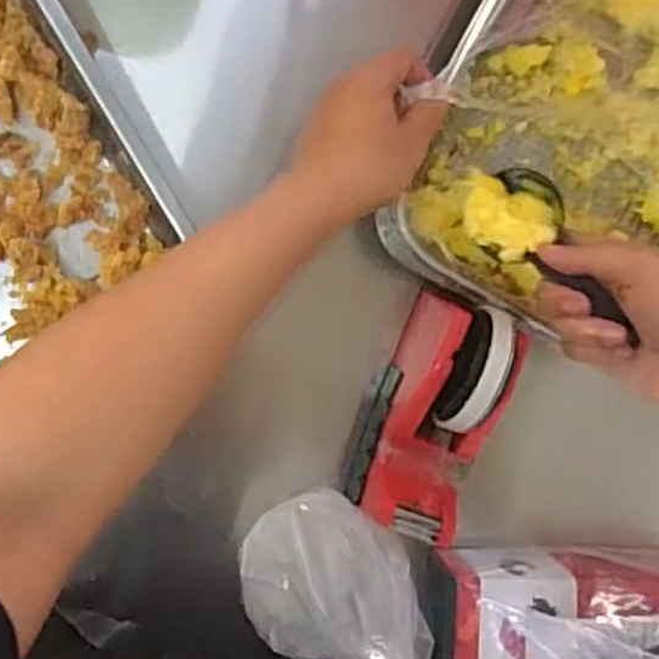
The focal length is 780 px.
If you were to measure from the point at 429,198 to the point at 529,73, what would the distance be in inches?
4.60

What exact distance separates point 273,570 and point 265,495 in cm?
10.2

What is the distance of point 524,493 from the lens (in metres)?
0.77

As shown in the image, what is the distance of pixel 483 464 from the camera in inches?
31.39

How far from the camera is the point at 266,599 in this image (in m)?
0.52

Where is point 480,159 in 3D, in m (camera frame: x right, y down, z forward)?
(0.100, -0.118, 0.568)

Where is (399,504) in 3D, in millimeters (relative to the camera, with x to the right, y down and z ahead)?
(41, 111, 508)

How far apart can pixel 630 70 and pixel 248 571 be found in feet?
1.41

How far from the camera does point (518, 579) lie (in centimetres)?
55.0

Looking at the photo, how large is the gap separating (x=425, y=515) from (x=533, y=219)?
0.636 feet

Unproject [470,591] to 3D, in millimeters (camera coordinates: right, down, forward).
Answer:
(89, 173, 538)

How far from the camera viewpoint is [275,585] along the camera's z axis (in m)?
0.52

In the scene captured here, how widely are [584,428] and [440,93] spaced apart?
37.6 centimetres

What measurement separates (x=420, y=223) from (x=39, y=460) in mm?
322

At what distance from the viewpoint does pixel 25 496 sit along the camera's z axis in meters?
0.26

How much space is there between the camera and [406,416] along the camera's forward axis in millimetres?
526

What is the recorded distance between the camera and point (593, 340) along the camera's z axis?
18.26 inches

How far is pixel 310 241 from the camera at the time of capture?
39.4 centimetres
